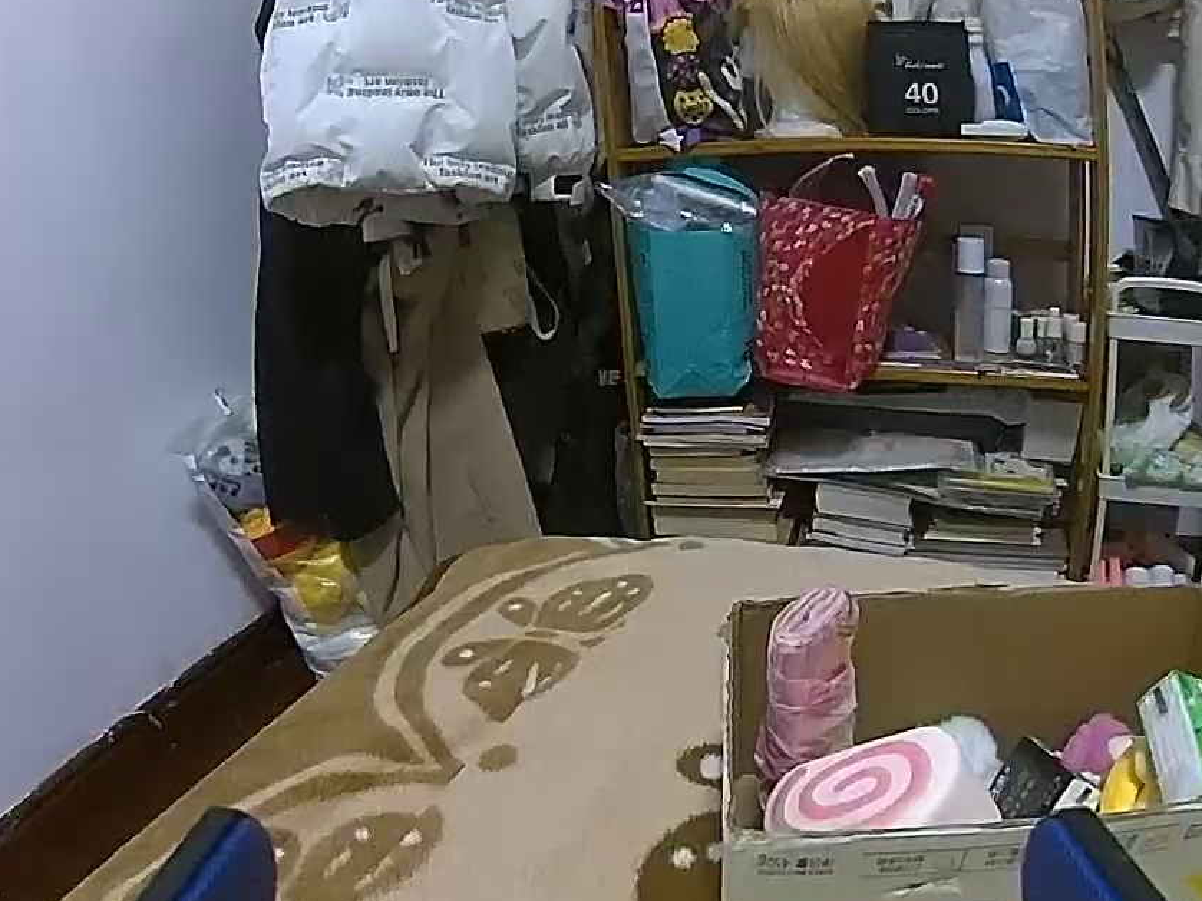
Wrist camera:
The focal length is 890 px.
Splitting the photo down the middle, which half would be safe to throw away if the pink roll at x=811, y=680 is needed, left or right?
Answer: left
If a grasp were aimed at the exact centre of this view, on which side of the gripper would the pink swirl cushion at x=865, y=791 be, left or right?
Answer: right
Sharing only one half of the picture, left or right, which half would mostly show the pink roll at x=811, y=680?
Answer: right
